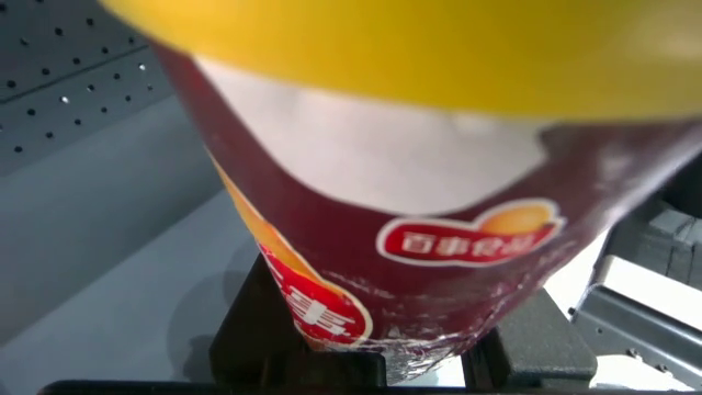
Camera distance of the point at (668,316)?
34.6 centimetres.
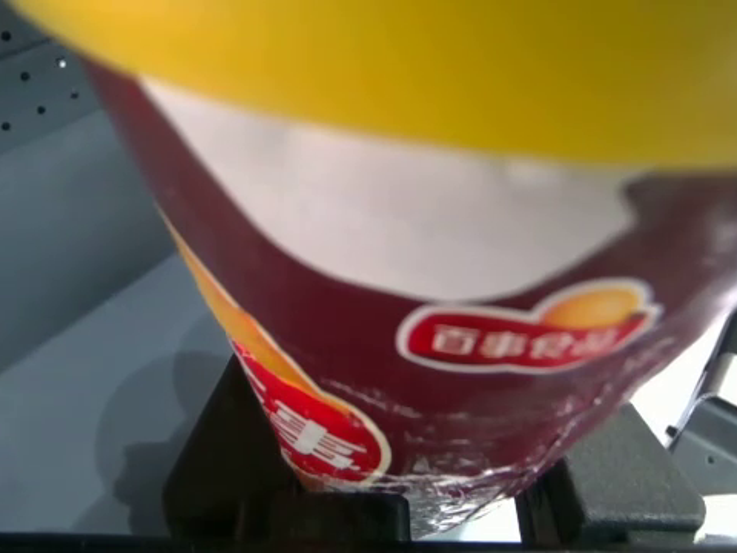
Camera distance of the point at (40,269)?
26.8 centimetres.
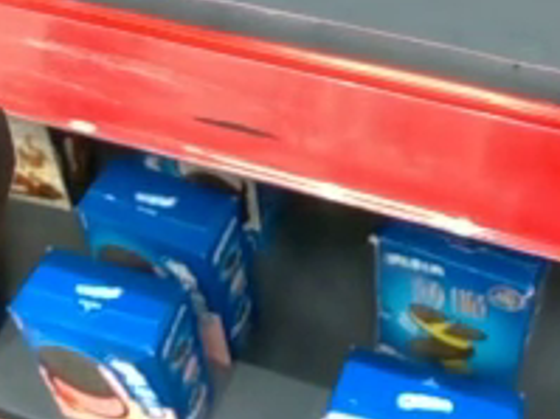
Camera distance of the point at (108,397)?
57.5 centimetres.
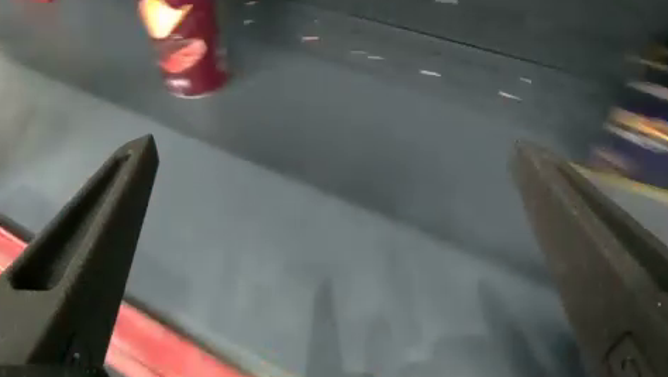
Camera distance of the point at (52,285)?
8.0 centimetres.
